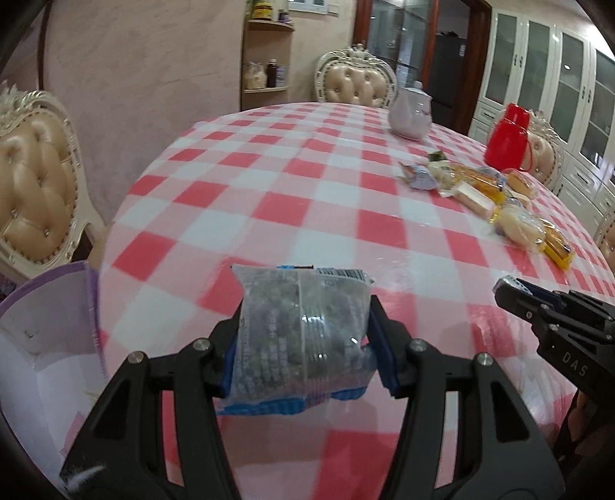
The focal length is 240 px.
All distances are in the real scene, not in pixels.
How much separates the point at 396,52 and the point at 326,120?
149.5cm

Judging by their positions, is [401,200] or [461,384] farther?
[401,200]

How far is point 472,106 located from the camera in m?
1.797

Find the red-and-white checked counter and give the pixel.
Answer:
(292, 200)

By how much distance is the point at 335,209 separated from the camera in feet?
0.877

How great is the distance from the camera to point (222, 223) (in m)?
0.231

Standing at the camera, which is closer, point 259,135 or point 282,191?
point 282,191

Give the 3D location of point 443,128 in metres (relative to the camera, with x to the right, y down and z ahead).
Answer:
(0.613, -0.521, 0.869)

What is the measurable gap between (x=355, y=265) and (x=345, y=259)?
0.010 metres

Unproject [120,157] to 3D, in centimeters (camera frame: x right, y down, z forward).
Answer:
(-87.4, -38.9, 77.2)

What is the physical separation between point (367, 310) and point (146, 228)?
0.780 feet

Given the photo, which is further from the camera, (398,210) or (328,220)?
(398,210)

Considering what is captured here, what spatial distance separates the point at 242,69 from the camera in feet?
2.664

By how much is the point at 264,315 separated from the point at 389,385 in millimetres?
54

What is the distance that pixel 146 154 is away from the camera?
0.835 meters

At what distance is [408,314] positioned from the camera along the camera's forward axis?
0.554 ft

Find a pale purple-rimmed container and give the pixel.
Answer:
(46, 327)

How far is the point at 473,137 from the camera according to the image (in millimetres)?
1906

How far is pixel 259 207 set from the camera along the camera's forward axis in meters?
0.258
